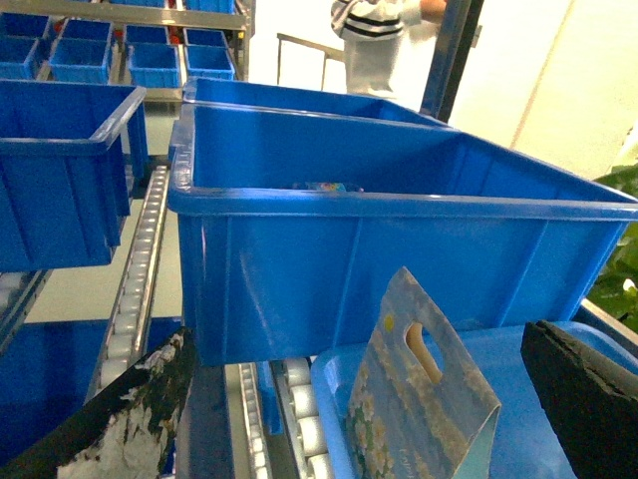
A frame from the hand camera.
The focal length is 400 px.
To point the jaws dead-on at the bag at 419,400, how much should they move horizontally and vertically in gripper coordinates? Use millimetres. right by 45 / down by 128
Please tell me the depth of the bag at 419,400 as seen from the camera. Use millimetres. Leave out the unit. 237
